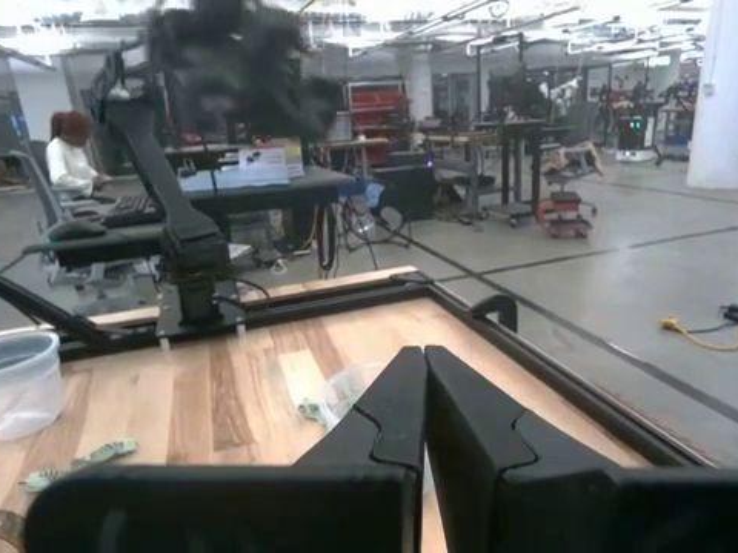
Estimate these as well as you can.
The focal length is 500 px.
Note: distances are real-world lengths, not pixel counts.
* **direct distance pixel (483, 120)–pixel (505, 169):** 1.8 feet
* **pixel (672, 208) camera range:** 14.9 feet
* **line length pixel (677, 54) to pixel (635, 134):** 2.9 feet
